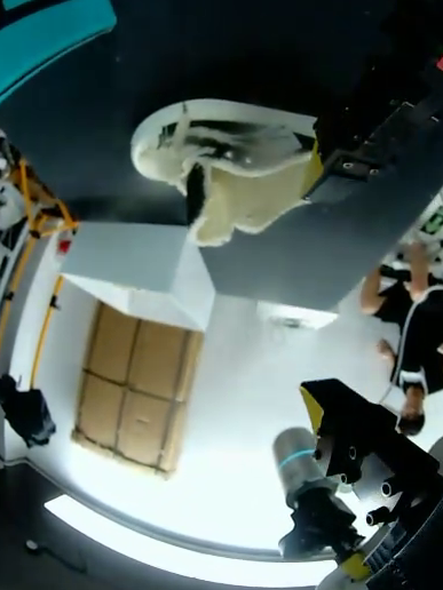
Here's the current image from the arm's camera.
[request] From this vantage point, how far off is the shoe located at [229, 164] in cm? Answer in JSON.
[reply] {"value_cm": 17.1}
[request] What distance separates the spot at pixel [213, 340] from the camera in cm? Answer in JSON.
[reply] {"value_cm": 160.8}
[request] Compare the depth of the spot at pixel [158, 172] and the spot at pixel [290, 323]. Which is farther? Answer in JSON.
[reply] {"value": "spot at pixel [290, 323]"}
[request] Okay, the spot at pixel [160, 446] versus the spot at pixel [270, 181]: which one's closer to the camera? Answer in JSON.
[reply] {"value": "spot at pixel [270, 181]"}
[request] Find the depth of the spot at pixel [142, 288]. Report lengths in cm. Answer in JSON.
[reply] {"value_cm": 42.0}
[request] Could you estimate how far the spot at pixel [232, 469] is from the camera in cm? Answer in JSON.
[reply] {"value_cm": 134.4}
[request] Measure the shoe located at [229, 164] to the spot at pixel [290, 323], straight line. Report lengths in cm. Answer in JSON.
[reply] {"value_cm": 147.3}
